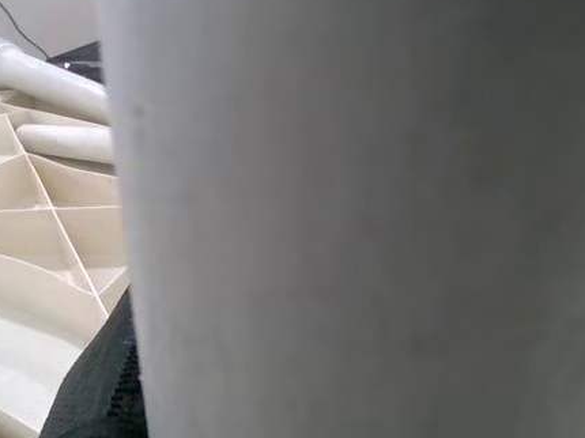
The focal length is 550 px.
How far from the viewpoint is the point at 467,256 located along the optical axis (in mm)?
50

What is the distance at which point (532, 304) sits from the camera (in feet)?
0.176

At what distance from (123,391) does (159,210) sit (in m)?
0.023

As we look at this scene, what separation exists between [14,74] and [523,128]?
1.482ft

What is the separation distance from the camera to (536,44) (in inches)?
1.67

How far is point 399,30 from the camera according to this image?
0.042 m

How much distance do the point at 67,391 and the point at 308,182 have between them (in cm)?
3.9

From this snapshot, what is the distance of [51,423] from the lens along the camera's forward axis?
61mm

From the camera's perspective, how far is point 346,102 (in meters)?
0.045

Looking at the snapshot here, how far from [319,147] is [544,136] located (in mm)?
18

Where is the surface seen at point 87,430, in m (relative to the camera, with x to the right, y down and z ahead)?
(-0.022, 0.023, 0.059)

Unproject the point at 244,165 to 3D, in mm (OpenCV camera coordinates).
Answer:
(-4, -5, 48)

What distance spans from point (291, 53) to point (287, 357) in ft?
0.096

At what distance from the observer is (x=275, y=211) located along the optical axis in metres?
0.049

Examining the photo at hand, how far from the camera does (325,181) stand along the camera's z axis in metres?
0.047

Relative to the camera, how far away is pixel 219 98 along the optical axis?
0.046 m

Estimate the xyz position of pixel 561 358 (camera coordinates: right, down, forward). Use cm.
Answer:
(2.7, 1.4, 5.9)

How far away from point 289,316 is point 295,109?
0.020m
